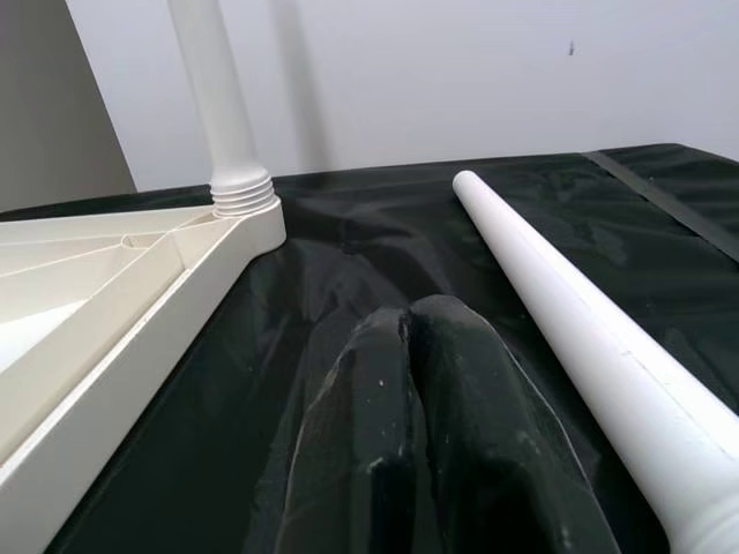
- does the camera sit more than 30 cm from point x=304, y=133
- Yes
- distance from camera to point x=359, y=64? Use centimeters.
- About 49.8 cm
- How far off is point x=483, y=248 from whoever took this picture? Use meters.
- About 0.327 m
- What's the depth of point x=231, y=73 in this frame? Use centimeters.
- About 32.9 cm
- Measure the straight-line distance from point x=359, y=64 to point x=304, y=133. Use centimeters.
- About 9.7 cm
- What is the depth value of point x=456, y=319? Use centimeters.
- About 7.9 cm
